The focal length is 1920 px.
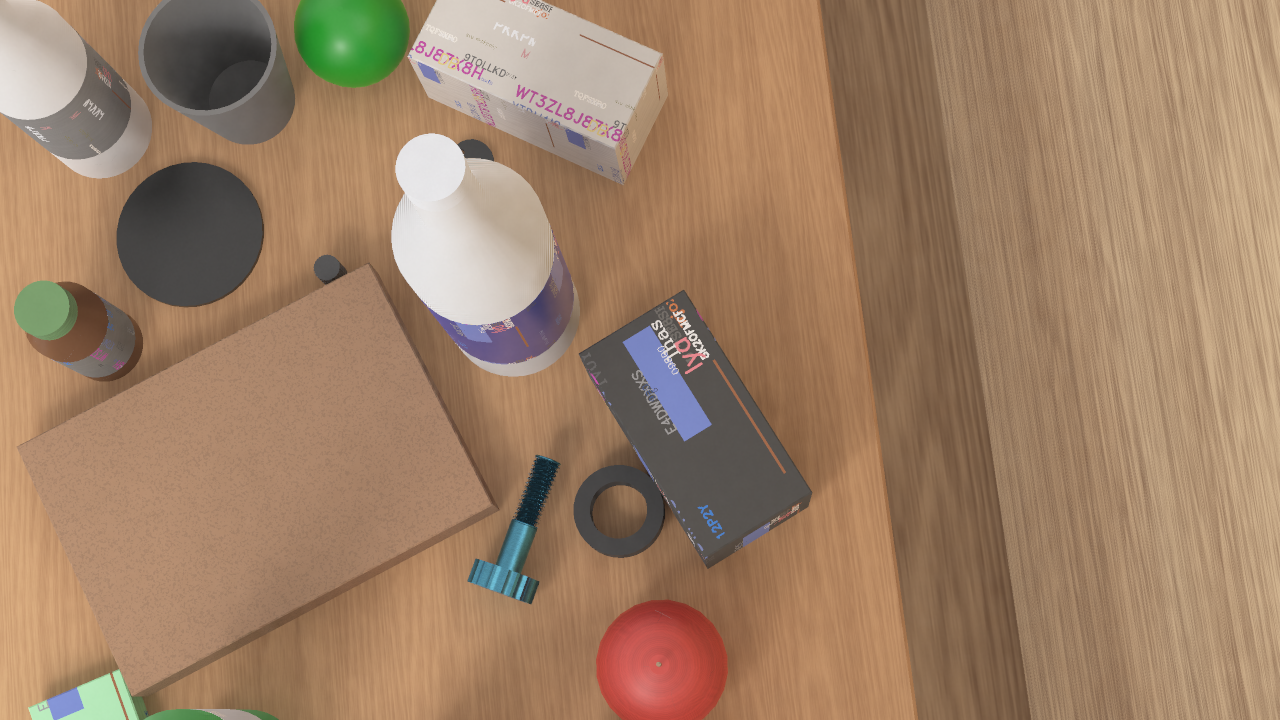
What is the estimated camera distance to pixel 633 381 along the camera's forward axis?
3.361 feet

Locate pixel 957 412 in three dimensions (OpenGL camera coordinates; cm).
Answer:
(28.9, -4.8, -174.3)

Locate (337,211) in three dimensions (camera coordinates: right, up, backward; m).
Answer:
(-0.178, 0.087, -1.129)

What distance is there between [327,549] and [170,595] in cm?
9.1

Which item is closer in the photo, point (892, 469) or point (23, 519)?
point (23, 519)

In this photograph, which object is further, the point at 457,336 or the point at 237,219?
the point at 237,219

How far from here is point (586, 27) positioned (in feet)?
3.489

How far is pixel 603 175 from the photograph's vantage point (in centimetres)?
112.1

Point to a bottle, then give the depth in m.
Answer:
(79, 329), 1.035 m

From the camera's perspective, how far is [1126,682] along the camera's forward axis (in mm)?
1250

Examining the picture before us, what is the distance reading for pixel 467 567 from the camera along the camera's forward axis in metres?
1.087

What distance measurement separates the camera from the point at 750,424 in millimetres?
1017

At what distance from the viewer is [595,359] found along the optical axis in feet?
3.372

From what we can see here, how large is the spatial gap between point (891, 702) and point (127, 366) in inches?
18.74

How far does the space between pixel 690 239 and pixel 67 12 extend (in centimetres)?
40.4

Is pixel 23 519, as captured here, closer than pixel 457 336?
No

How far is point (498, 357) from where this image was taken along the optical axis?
3.428ft

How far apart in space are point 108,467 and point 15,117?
7.88 inches
